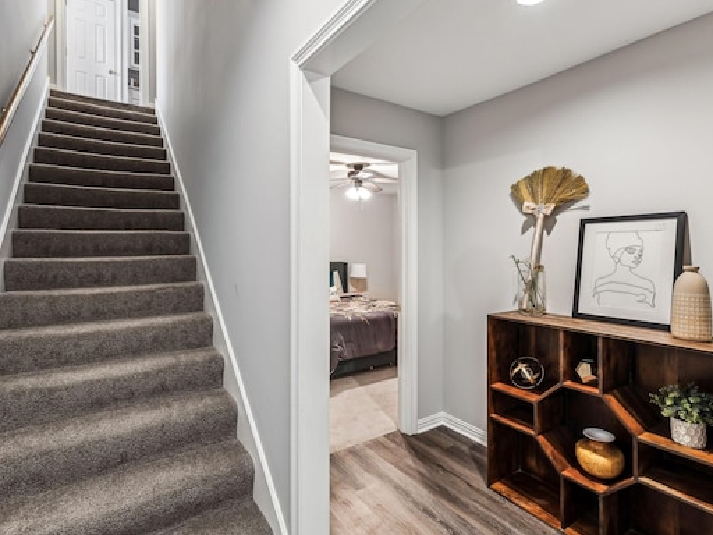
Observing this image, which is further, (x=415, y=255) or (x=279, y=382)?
(x=415, y=255)

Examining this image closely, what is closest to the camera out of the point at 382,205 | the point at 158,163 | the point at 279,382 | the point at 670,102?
the point at 279,382

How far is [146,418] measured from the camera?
171 centimetres

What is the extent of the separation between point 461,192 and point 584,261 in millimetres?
978

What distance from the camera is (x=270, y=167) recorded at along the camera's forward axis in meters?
1.55

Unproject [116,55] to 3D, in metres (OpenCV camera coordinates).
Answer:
(-3.53, -3.12, 5.60)

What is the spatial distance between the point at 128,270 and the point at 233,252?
87cm

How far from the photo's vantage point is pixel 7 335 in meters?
1.81

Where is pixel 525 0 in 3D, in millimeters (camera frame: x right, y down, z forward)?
(692, -1094, 1582)

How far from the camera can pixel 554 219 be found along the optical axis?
226 centimetres

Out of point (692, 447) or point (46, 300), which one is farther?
point (46, 300)

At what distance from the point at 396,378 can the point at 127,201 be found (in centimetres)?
298

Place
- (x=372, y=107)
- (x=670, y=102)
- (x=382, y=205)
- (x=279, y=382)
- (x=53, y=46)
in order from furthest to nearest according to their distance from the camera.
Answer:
1. (x=382, y=205)
2. (x=53, y=46)
3. (x=372, y=107)
4. (x=670, y=102)
5. (x=279, y=382)

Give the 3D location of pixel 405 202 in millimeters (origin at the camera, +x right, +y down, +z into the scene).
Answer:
(353, -469, 2798)

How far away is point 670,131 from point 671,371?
1.09 meters

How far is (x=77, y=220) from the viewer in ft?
8.60

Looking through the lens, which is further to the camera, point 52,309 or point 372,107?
point 372,107

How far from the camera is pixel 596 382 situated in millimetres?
1921

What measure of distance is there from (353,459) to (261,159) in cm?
194

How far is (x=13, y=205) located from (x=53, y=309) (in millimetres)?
842

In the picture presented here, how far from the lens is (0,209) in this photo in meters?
2.09

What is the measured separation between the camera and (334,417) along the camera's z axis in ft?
10.4

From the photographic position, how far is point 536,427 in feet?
6.80
